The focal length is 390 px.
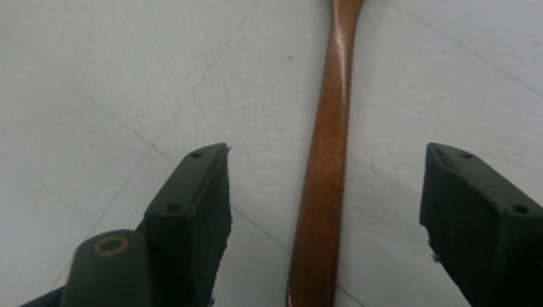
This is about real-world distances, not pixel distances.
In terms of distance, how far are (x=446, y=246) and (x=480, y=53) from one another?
0.082 m

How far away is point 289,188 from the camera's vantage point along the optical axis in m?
0.140

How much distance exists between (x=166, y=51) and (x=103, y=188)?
0.057m

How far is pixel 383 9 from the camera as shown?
0.459 ft

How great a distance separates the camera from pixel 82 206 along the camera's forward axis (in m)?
0.152

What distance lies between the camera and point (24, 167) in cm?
15.6

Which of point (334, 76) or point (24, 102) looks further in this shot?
point (24, 102)

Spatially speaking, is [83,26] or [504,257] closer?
[504,257]

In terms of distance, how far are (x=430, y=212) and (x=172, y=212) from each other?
0.197ft

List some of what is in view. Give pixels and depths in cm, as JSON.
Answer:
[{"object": "spoon", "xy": [329, 159], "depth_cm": 13.3}, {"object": "table", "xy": [46, 89], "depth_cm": 15.7}]

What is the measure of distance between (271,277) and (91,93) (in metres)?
0.098

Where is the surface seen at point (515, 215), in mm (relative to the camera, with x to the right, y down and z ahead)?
(42, 11, 65)

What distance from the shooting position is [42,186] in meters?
0.154

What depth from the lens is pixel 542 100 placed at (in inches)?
5.11

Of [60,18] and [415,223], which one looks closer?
[415,223]

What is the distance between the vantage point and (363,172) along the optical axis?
137 mm

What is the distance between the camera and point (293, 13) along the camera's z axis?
0.474 ft

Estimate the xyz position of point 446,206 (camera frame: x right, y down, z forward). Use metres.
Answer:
(0.039, 0.012, 0.085)
